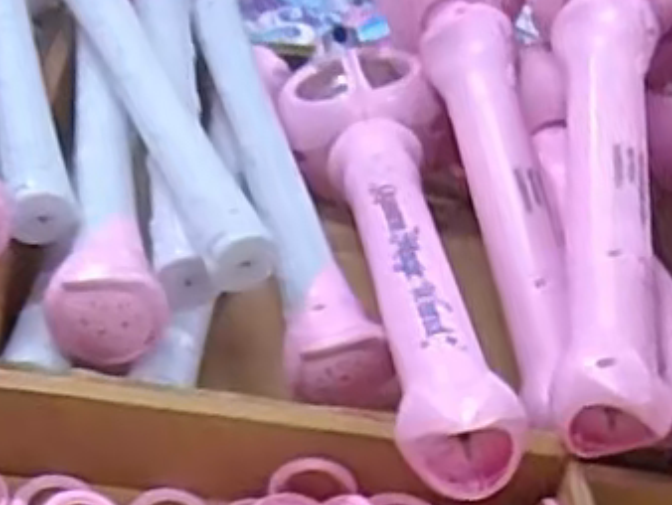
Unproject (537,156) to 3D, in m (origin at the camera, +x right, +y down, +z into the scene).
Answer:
(0.106, -0.051, 0.661)

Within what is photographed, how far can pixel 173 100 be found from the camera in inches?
23.94

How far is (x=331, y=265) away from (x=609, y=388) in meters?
0.156

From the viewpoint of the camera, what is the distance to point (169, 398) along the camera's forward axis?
0.503 metres

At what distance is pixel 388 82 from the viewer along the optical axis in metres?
0.722

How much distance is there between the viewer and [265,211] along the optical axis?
64.4 cm

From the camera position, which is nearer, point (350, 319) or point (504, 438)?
point (504, 438)

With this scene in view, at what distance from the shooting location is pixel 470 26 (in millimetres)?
677

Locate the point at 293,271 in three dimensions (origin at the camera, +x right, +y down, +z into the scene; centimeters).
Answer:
(-2.1, 0.9, 60.4)

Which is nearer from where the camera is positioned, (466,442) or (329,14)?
(466,442)

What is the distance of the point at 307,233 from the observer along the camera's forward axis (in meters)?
0.623

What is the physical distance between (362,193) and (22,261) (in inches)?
7.01

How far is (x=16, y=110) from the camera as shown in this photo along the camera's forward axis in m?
0.593

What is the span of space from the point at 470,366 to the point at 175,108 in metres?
0.209

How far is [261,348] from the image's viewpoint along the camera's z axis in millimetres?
605

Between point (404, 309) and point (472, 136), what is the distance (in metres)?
0.156

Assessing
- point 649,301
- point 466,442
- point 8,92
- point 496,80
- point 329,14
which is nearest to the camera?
point 466,442

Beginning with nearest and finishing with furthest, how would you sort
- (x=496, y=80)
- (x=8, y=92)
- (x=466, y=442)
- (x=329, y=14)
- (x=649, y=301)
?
(x=466, y=442) → (x=649, y=301) → (x=8, y=92) → (x=496, y=80) → (x=329, y=14)

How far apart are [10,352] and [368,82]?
275 mm

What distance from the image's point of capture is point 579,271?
0.556 m

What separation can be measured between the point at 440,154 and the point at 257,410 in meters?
0.255

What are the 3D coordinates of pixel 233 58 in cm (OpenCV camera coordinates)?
(-6.0, -11.3, 71.5)

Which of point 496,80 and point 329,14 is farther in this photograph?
point 329,14
